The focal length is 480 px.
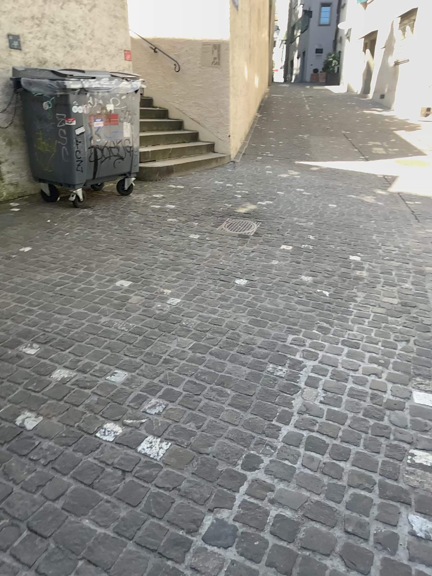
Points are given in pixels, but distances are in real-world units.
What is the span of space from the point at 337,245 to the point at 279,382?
7.85 ft

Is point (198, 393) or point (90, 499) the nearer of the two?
point (90, 499)

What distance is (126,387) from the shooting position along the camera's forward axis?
7.25ft

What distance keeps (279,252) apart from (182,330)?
1.65 meters

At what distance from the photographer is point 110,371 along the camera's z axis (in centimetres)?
231

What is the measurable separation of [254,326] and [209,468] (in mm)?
1153

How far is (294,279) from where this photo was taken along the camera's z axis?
3555 millimetres

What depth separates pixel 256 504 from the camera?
1645 millimetres

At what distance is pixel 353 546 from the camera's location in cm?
151

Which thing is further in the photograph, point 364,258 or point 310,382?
point 364,258

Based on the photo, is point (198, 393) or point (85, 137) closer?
point (198, 393)

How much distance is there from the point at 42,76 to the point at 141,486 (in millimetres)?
4115

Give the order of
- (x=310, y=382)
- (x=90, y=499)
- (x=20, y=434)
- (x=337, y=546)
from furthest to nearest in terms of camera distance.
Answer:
(x=310, y=382) > (x=20, y=434) > (x=90, y=499) > (x=337, y=546)

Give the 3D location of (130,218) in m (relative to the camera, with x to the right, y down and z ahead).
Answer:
(-0.86, -0.68, 4.78)

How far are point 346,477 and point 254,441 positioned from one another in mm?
374

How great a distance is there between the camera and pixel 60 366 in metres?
2.33

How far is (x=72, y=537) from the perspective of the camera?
58.9 inches

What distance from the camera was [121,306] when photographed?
9.72ft

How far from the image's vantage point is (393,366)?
250 cm

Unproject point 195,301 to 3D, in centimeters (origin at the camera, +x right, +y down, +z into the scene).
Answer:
(-14, 10, 308)

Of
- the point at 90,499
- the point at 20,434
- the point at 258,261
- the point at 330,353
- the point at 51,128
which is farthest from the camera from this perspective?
the point at 51,128

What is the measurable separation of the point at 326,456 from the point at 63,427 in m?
1.05

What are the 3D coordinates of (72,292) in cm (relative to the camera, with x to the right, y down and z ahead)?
(-94, 4, 312)
